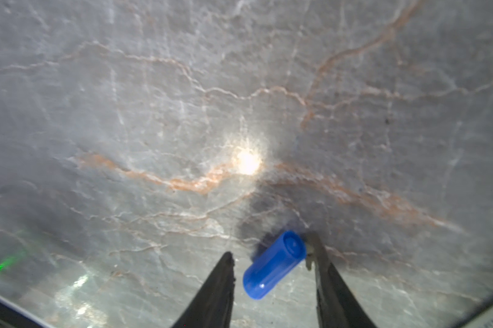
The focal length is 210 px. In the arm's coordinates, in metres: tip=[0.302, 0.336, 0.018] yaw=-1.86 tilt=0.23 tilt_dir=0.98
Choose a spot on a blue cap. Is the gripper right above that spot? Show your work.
Blue cap: at (286, 252)
Spot straight below the gripper: (272, 263)
Error right in the picture ≈ 0.007 m
Error up in the picture ≈ 0.011 m
Picture right, in the arm's axes = (cos(yaw), sin(yaw)) = (cos(-1.86), sin(-1.86)) = (-0.285, -0.958)
Picture up, in the arm's axes = (-sin(yaw), cos(yaw)) = (0.958, -0.285)
Move = error right * picture right + error up * picture up = 0.007 * (-0.285, -0.958) + 0.011 * (0.958, -0.285) = (0.009, -0.010) m
Target = tip + move = (0.302, 0.336) + (0.009, -0.010) = (0.311, 0.326) m
Distance to move = sqrt(0.009^2 + (-0.010)^2) = 0.013 m
Lined up (within 0.02 m)? 0.013 < 0.02, so yes
